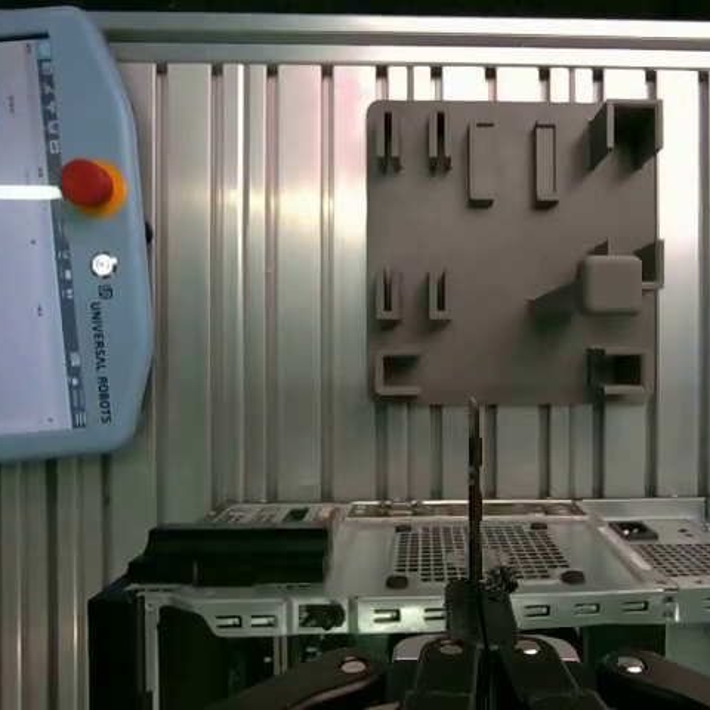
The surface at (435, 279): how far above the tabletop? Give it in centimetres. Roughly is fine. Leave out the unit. 3
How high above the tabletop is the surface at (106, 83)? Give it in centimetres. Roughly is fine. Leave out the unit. 4
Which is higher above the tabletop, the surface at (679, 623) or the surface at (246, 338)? surface at (679, 623)
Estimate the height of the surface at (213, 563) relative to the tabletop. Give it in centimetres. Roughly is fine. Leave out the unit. 15
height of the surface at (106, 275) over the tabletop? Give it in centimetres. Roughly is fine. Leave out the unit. 4
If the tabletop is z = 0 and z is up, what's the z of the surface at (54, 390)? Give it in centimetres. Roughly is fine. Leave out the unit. 3
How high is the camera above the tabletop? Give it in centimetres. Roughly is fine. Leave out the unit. 42
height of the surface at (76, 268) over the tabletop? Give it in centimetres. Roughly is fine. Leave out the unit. 4
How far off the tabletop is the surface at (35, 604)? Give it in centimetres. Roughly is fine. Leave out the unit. 0
